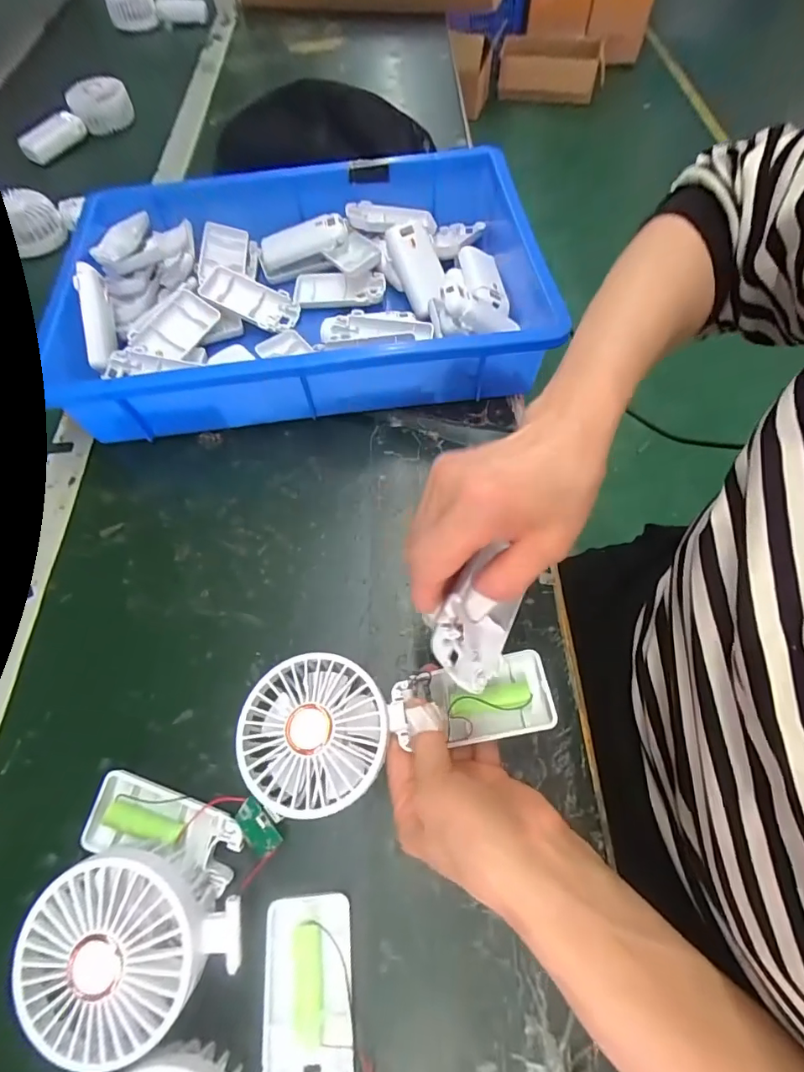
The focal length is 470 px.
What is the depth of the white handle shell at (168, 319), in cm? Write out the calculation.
Endpoints: (196, 292), (143, 354)
Actual size ≈ 7.9 cm
Apparent size = √((196 - 143)² + (354 - 292)²) = 82 px
Distance = focal length × actual size / apparent size = 470 × 7.9 / 82 = 45.3 cm
